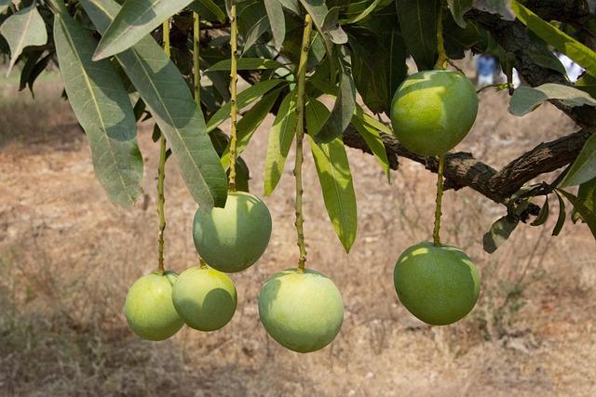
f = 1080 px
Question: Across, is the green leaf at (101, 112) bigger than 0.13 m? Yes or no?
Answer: no

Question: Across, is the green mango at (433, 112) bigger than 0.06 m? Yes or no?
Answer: yes

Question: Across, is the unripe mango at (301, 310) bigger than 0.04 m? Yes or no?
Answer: yes

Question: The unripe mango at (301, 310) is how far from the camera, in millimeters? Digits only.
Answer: 1072

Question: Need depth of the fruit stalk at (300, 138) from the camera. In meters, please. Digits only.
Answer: 1.052

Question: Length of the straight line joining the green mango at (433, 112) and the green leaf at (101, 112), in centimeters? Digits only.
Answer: 32.5

